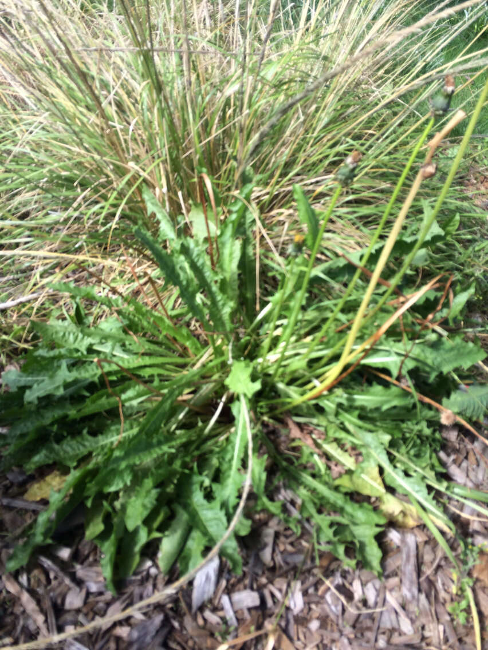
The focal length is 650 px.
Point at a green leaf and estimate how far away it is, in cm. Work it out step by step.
Position in the image: (233, 462)
Edges: (228, 514), (239, 402)
Size in pixels = √((239 - 228)² + (514 - 402)²) = 113 px
Actual size ≈ 8.7 cm
Distance from the camera = focal length × actual size / size in pixels = 650 × 8.7 / 113 = 50.0 cm
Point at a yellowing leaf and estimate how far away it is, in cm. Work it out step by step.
Position in the image: (44, 486)
Edges: (24, 498), (63, 475)
Size in pixels = √((63 - 24)² + (498 - 475)²) = 45 px
Actual size ≈ 3.6 cm
Distance from the camera = focal length × actual size / size in pixels = 650 × 3.6 / 45 = 52.0 cm
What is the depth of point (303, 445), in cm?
54.0
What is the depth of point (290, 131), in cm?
68.9
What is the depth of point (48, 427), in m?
0.520
